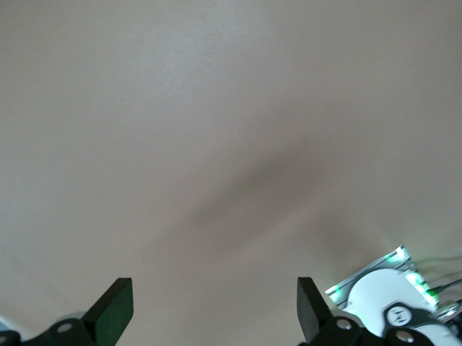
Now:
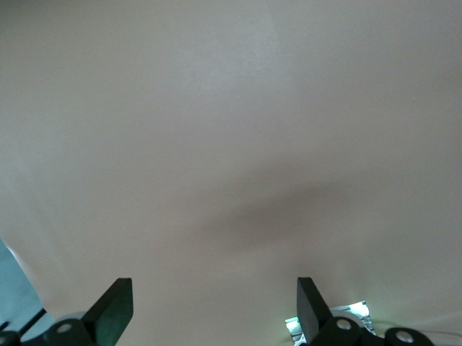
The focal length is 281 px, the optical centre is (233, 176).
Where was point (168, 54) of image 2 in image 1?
[115, 30]
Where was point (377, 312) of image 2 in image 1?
[417, 251]
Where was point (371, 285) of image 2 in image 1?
[404, 226]
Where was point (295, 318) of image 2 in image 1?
[336, 286]
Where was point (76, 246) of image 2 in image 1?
[74, 286]
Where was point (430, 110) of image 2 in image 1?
[423, 19]
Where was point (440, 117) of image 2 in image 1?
[435, 23]
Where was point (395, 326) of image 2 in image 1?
[438, 260]
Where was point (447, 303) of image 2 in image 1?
out of view
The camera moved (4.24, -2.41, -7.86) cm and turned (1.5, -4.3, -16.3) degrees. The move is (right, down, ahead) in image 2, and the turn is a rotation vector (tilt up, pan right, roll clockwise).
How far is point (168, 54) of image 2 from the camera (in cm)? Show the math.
Match in image 1: (115, 30)
Lens distortion: small
With the camera's turn undone = (115, 30) rotated by (-1.5, 4.3, 16.3) degrees = (183, 19)
Parallax in y = 19 - 54 = -35 px
Pixels from centre = 19 - 176 = -157 px
Depth = (focal length * move down - pixels from centre * move ahead) / parallax = (281 * (-2.41) - (-157) * (-7.86)) / (-35) = (-677.21 - 1234.02) / (-35) = -1911.23 / (-35) = 54.6 cm
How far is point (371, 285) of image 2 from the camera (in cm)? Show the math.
Match in image 1: (404, 226)
Lens distortion: small
With the camera's turn undone = (404, 226) rotated by (-1.5, 4.3, 16.3) degrees = (412, 288)
Parallax in x = 412 - 371 = 41 px
Pixels from centre = 412 - 233 = 179 px
Depth = (focal length * move right - pixels from centre * move ahead) / parallax = (281 * 4.24 - 179 * (-7.86)) / 41 = (1191.44 - (-1406.94)) / 41 = 2598.38 / 41 = 63.4 cm
